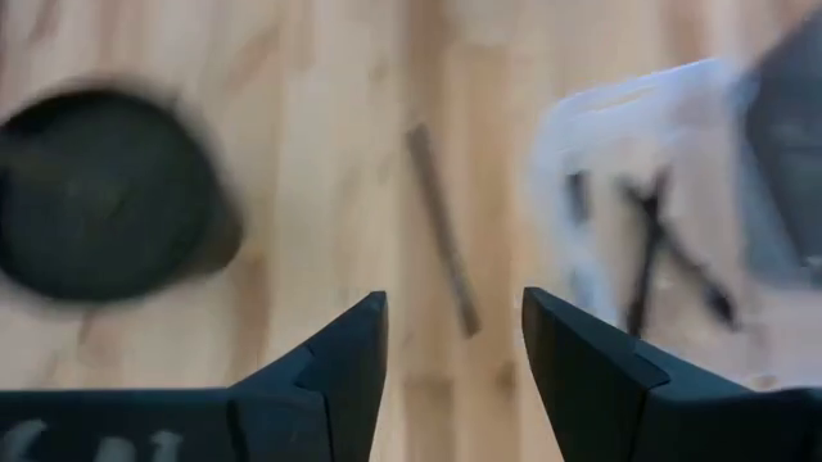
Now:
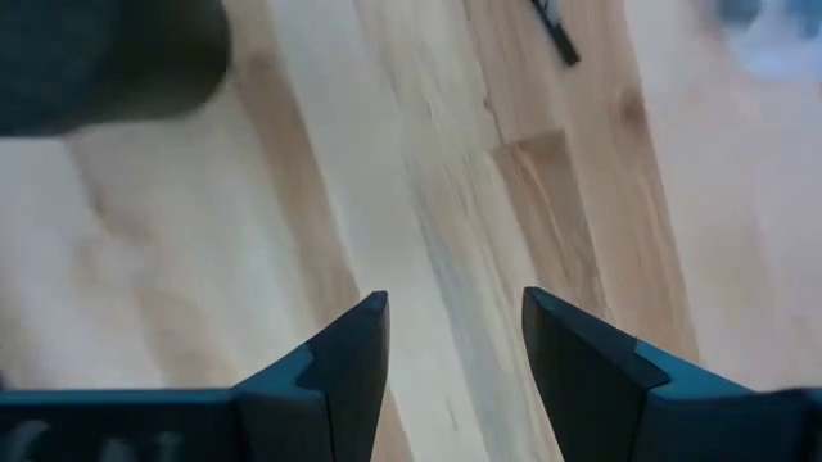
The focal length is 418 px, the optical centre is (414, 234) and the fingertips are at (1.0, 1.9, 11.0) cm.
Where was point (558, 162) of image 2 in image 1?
[445, 402]
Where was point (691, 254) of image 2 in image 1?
out of view
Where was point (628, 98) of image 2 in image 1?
[506, 369]
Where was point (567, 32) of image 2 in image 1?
[473, 310]
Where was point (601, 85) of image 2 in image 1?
[489, 353]
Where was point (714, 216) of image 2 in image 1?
out of view
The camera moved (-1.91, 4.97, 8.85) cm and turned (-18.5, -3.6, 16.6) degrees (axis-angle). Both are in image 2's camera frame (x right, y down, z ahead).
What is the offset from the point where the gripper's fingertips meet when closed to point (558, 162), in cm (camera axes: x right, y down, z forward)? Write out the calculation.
Same point in image 1: (445, 402)
Lens distortion: small
With the camera's turn undone = (445, 402) rotated by (18.5, 3.6, -16.6) degrees = (494, 243)
Parallax in y = 243 - 162 = 81 px
Pixels from centre = 243 - 234 = 9 px
Depth = (focal length · move down - pixels from centre · move ahead) / parallax = (418 · 4.97 - 9 · 8.85) / 81 = (2077.46 - 79.65) / 81 = 1997.81 / 81 = 24.7 cm
Right of the camera = (x - centre x) · depth / focal length = (558 - 414) · 24.7 / 418 = 8.5 cm
Down from the camera = (y - centre y) · depth / focal length = (162 - 234) · 24.7 / 418 = -4.3 cm
From the fingertips = (right, down, depth) - fingertips = (8.5, -4.3, 24.7) - (1.0, 1.9, 11.0) = (7.5, -6.2, 13.7) cm
Would the fingertips close on that exact spot? no
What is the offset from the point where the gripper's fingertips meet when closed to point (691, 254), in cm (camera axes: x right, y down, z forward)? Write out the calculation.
Same point in image 1: out of view, so can't triangulate
Estimated depth ≈ 23.8 cm
Right of the camera ≈ 16.0 cm
Down from the camera ≈ 1.2 cm
From the fingertips = (right, down, depth) - fingertips = (16.0, 1.2, 23.8) - (1.0, 1.9, 11.0) = (15.0, -0.7, 12.8) cm
Would the fingertips close on that exact spot? no
